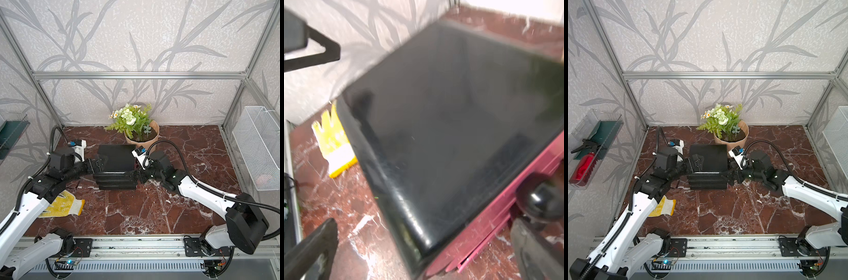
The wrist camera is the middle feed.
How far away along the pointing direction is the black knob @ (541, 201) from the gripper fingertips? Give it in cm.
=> 1.6 cm
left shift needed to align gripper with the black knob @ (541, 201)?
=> No
